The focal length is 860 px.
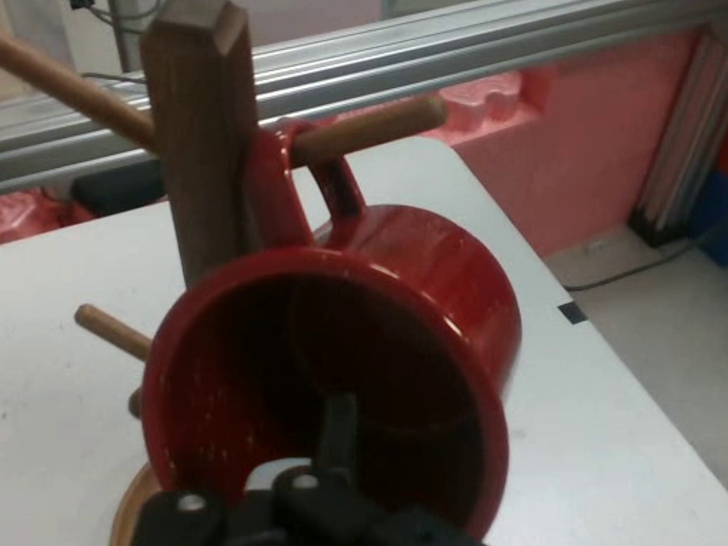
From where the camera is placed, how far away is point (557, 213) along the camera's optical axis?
4.486 ft

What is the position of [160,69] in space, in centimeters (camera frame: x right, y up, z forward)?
(-5.1, 5.1, 22.0)

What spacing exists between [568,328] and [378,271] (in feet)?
1.27

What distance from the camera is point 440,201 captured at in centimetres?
64.9

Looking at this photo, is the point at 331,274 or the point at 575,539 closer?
the point at 331,274

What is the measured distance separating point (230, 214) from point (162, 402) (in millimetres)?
57

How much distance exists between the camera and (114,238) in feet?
2.03

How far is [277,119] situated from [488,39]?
243 mm

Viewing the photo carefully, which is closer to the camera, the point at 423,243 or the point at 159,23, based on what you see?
the point at 159,23

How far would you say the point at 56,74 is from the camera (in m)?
0.24

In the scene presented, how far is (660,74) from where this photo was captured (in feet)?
4.05

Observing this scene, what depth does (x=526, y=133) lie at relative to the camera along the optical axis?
1.18m

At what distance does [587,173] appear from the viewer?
132.9 centimetres

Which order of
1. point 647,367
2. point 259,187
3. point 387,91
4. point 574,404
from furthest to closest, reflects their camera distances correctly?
point 647,367 > point 387,91 > point 574,404 > point 259,187

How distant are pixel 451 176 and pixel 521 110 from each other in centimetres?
54.2

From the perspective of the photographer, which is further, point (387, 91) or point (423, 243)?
point (387, 91)

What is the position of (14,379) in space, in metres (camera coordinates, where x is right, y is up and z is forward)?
(-0.211, -0.065, 0.537)

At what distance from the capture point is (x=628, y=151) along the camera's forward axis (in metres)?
1.34

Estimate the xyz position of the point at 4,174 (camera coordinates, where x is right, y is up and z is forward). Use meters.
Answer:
(-0.298, 0.082, 0.737)

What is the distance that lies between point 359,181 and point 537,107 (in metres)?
0.58

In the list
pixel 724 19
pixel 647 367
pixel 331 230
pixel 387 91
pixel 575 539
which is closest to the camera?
pixel 331 230

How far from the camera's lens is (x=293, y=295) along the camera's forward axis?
0.30 m

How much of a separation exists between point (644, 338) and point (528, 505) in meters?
0.92
